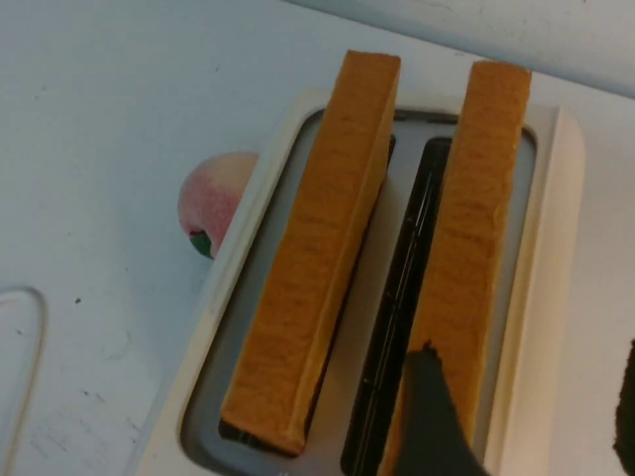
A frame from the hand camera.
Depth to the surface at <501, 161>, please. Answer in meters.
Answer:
0.180
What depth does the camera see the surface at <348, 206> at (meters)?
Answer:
0.178
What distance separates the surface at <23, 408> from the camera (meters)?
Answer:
0.406
